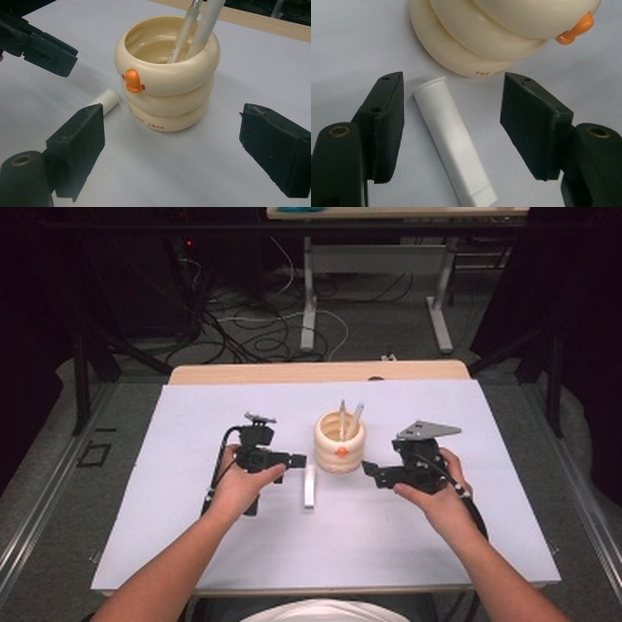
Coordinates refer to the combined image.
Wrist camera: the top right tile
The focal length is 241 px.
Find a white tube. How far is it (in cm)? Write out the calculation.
Pixel: (454, 141)
Endpoints: (438, 153), (471, 139)
Size in the image = √((471 - 438)² + (153 - 139)²) = 36 px
Real size ≈ 2.4 cm
Depth = focal length · real size / size in the image = 241 · 2.4 / 36 = 16.1 cm
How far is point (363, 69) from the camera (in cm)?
16.4
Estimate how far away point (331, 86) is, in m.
0.15
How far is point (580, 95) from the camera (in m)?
0.26
